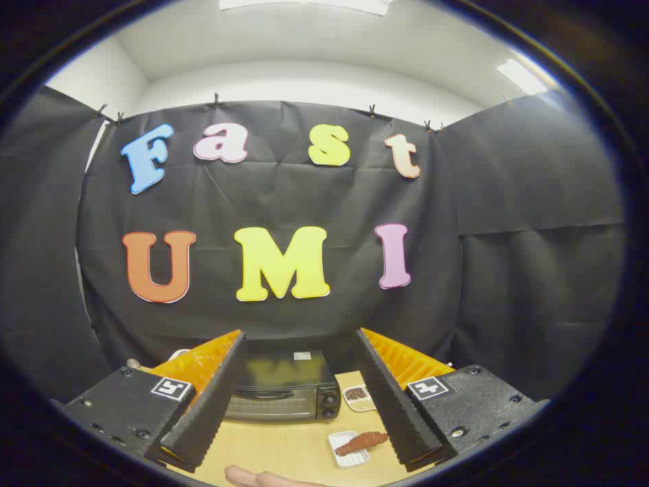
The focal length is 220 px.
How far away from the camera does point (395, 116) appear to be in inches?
39.25

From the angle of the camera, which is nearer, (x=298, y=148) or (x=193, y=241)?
(x=193, y=241)

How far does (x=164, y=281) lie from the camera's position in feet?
2.02

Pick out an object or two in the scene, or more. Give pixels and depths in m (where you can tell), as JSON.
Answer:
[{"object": "black toaster oven", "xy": [285, 387], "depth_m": 0.390}, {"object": "reddish-brown food", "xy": [361, 442]}, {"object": "light wooden table", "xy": [282, 449]}]

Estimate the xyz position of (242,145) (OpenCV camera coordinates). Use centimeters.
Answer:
(-31.8, -45.5, 75.4)

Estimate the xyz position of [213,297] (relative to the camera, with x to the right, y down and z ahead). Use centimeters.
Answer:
(-38.1, 21.7, 67.2)

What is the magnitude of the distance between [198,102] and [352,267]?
1.15 metres

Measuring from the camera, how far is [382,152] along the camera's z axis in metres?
0.93

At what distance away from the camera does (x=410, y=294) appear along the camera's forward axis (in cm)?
87.6

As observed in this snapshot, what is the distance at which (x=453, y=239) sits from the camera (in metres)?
0.95

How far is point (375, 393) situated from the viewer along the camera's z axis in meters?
0.09

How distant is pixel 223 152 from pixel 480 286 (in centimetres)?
129.5

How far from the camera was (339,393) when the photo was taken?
383 millimetres

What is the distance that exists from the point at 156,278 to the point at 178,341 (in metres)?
0.28

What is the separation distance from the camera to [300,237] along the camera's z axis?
31.58 inches

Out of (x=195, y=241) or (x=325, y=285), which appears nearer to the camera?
(x=195, y=241)

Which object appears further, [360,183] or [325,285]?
[360,183]

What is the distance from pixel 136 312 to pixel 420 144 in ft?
5.24
